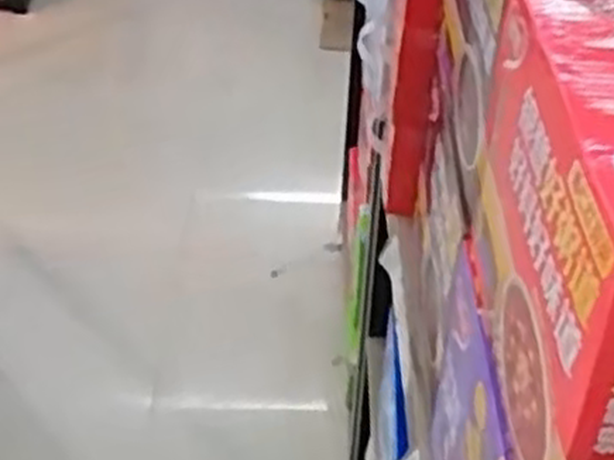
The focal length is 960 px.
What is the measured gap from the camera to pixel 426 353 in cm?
86.3

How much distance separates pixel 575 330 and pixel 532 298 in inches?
3.19

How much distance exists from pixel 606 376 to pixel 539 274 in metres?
0.101

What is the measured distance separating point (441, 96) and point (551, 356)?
49.2 centimetres

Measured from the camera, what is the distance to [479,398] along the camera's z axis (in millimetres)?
614

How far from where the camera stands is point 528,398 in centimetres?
49.6

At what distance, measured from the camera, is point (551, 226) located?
1.498ft

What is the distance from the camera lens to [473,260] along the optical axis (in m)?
0.673

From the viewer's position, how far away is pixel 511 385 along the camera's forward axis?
52.9 centimetres

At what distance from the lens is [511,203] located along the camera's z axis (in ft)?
1.779

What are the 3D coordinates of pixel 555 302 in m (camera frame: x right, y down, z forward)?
(0.118, 0.035, 0.446)

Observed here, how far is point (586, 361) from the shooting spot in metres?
0.400

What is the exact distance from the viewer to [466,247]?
698 millimetres

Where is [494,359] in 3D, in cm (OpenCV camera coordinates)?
(11.5, 7.9, 58.1)

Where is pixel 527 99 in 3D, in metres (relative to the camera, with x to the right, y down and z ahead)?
(0.119, -0.071, 0.507)
